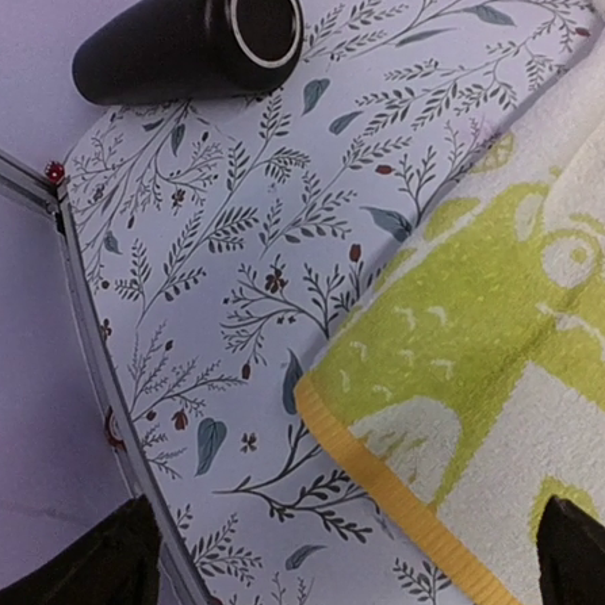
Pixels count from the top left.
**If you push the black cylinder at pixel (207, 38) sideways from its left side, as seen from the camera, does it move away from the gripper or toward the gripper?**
toward the gripper

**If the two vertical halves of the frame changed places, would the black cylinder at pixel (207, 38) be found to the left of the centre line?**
no

